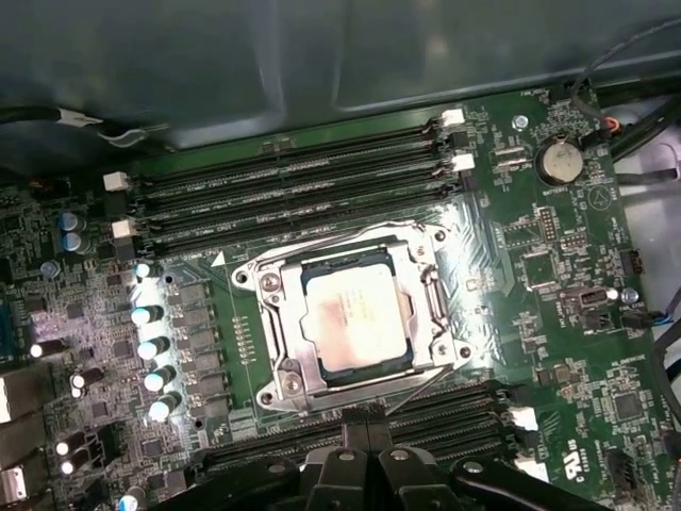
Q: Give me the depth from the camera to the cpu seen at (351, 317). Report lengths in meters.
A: Approximately 0.187 meters.
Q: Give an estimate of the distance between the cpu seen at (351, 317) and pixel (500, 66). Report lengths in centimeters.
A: About 12.6 centimeters apart.
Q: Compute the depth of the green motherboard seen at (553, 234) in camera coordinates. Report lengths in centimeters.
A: The green motherboard seen at (553, 234) sits about 20.5 centimeters away.
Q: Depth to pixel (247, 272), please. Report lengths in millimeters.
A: Pixel (247, 272) sits about 191 millimeters away.
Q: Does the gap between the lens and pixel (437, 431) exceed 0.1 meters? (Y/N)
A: Y
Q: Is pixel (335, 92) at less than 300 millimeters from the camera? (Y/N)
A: Y
